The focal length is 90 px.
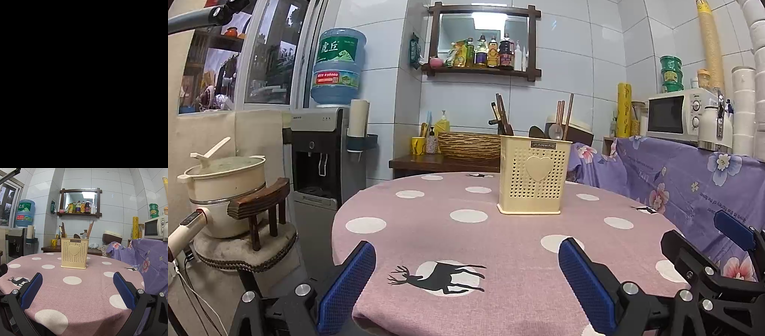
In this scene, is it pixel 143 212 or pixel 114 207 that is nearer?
pixel 143 212

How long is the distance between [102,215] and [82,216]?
343 millimetres

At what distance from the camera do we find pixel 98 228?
1448 millimetres

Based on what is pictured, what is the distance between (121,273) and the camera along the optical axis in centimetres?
41.4

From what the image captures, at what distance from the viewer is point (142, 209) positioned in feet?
3.614

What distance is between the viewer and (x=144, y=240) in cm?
85.9

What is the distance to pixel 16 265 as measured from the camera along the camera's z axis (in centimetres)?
37.2

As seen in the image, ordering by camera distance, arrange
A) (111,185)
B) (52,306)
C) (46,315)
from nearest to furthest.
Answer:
(46,315) < (52,306) < (111,185)

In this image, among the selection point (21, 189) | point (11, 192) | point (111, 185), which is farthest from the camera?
point (111, 185)

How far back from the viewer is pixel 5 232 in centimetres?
85.7

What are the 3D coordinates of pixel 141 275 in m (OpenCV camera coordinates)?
(0.302, 0.124, 0.383)

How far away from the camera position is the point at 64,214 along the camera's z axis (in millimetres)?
1411

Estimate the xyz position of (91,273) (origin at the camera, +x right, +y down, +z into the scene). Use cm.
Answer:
(3.7, 10.3, 40.5)

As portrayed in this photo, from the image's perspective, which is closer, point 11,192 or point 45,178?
point 11,192

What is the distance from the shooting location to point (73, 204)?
4.402ft

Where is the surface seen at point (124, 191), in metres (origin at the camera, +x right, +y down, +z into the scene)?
(0.800, -1.153, 1.272)

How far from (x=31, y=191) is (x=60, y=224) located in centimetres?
82.5

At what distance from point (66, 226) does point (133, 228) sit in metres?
1.146

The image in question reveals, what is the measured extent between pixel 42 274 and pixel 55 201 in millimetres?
1390

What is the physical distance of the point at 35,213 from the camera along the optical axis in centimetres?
110.3

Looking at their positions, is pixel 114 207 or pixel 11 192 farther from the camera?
pixel 114 207

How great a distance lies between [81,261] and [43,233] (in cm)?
93.2

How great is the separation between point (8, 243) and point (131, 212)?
2075 mm
